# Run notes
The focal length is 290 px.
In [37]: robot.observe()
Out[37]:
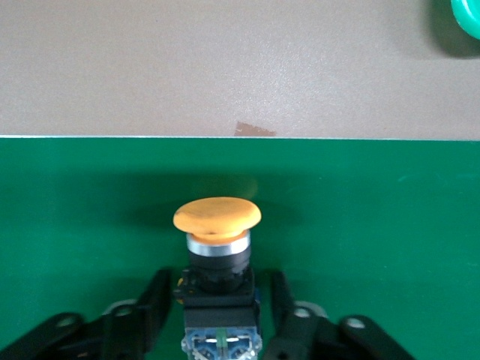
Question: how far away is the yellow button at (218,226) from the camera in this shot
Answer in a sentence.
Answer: It's 122 mm away.

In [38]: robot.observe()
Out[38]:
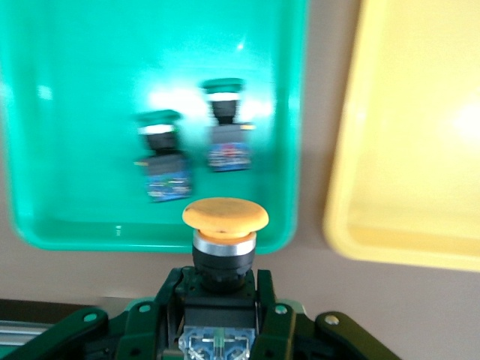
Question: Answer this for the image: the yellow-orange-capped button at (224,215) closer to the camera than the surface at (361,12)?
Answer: yes

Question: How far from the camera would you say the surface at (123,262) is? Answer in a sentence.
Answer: That's 295 mm.

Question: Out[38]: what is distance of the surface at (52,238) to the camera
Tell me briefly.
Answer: Approximately 266 mm.

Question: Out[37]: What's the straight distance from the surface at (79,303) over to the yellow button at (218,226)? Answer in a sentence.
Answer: It's about 98 mm.

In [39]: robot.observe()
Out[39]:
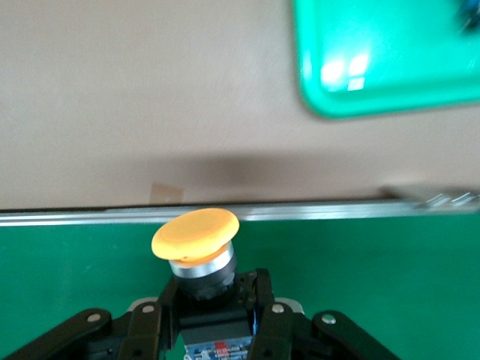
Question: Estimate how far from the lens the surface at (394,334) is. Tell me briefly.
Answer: Depth: 196 mm.

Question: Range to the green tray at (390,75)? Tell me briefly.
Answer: Around 227 mm.

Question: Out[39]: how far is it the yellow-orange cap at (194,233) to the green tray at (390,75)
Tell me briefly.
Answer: 202 mm or so.

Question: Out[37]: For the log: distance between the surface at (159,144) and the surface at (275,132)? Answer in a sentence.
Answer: They're about 97 mm apart.

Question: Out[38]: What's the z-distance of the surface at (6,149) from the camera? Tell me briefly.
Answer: Maybe 271 mm.

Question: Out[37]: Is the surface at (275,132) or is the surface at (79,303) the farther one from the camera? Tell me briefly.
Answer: The surface at (275,132).

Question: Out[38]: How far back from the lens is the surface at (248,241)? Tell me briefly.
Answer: Approximately 132 mm.

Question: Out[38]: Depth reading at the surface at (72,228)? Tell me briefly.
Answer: Looks like 277 mm.

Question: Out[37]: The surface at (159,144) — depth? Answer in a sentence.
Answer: The surface at (159,144) sits about 145 mm away.

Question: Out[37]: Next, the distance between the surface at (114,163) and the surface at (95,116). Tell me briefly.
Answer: Somewhere around 91 mm.

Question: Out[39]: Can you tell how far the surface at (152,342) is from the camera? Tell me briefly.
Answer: 91 mm from the camera.

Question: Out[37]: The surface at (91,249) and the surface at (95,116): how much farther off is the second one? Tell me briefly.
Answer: Roughly 63 mm farther from the camera.

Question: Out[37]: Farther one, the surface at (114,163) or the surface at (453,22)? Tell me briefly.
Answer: Probably the surface at (453,22).

